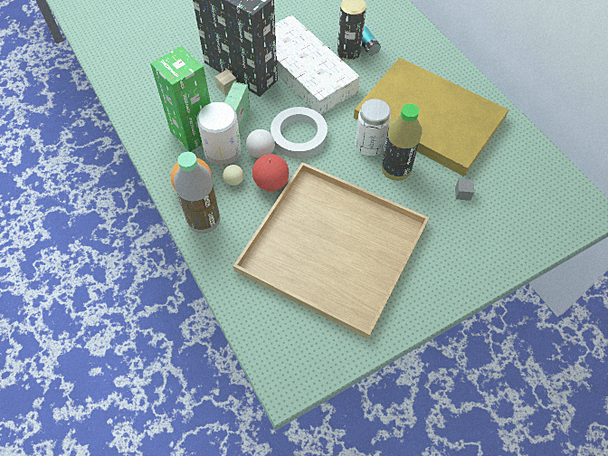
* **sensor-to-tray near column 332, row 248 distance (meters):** 1.078
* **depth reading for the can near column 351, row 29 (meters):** 1.237
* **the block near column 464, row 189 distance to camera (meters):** 1.114
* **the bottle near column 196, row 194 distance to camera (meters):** 0.984
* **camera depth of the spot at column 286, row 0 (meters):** 1.416
